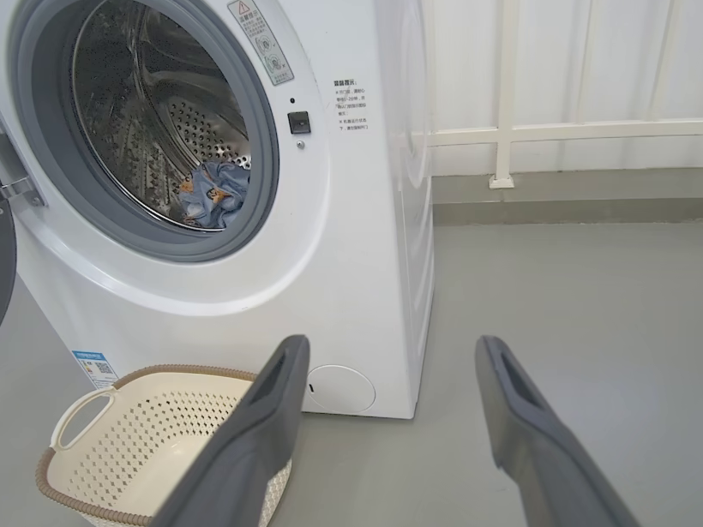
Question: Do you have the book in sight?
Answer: No

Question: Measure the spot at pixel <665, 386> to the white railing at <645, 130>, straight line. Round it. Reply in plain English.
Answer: The straight-line distance between the spot at pixel <665, 386> and the white railing at <645, 130> is 60 centimeters.

